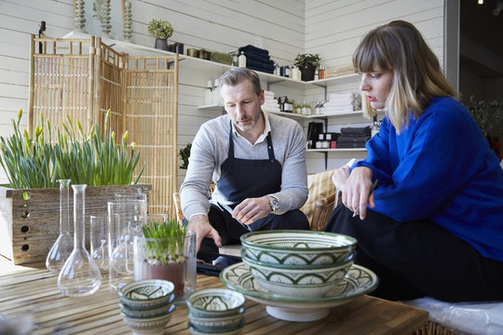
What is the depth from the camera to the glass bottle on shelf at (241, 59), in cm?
432.0
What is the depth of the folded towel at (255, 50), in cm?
443.0
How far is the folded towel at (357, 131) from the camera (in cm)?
444.1
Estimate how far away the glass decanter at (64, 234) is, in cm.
96.5
